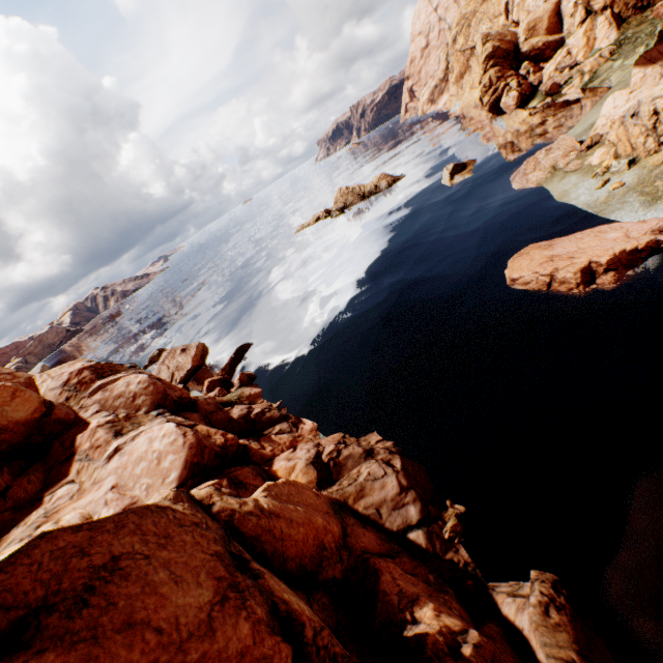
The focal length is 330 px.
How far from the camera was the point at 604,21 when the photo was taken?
102 ft

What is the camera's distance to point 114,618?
2734 mm

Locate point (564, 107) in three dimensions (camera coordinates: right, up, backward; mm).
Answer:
(20433, 19705, -29125)

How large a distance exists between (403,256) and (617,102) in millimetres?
13201

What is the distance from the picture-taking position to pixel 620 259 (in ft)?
35.7

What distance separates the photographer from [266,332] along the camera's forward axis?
23.9 metres

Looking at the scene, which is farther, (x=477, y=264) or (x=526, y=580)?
(x=477, y=264)

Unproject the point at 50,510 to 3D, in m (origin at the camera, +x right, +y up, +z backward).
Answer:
(-6.64, -4.22, -7.83)

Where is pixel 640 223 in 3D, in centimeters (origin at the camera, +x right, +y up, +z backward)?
(1109, 388, -1189)

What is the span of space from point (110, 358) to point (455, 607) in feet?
181

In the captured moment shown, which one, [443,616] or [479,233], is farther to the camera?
[479,233]

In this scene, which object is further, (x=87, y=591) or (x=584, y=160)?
(x=584, y=160)

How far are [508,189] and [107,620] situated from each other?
25.8 m

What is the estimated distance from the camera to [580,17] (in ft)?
107

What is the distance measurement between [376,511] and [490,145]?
116 ft

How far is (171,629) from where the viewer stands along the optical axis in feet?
9.27

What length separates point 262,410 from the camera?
1359 cm

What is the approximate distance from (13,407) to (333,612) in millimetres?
10976

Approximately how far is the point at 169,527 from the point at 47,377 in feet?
40.7

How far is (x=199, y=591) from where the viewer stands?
3.21m

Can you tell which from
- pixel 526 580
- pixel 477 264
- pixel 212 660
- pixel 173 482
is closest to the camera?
pixel 212 660

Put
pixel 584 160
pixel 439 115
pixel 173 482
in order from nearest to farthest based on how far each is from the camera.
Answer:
1. pixel 173 482
2. pixel 584 160
3. pixel 439 115

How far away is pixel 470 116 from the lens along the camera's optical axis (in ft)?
166
